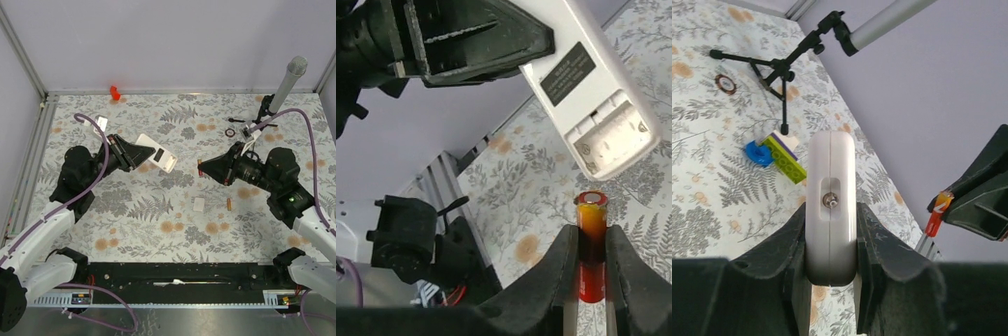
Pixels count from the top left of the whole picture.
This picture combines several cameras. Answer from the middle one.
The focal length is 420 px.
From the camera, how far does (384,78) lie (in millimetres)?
345

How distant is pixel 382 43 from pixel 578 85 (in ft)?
0.500

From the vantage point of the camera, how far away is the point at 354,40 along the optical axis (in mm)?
326

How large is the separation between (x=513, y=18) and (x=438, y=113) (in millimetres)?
608

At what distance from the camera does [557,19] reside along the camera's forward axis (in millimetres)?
226

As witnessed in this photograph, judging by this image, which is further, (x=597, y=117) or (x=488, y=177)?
(x=488, y=177)

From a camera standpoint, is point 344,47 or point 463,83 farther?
point 344,47

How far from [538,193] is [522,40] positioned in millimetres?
382

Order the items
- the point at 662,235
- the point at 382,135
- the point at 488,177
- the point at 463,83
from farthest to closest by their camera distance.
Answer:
the point at 382,135, the point at 488,177, the point at 662,235, the point at 463,83

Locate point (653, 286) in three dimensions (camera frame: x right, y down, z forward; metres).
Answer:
(0.031, 0.025, 0.083)

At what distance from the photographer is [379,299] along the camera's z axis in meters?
0.731

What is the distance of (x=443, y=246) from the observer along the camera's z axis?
0.573 m

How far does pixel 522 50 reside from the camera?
236 mm

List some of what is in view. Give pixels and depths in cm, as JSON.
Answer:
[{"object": "remote", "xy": [568, 61], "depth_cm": 22.6}]

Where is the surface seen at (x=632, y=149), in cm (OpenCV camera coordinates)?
(6.9, -1.0, 21.6)

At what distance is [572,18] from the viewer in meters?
0.219

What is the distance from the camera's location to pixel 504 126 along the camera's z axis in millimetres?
774

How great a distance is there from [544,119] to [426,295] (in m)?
0.327
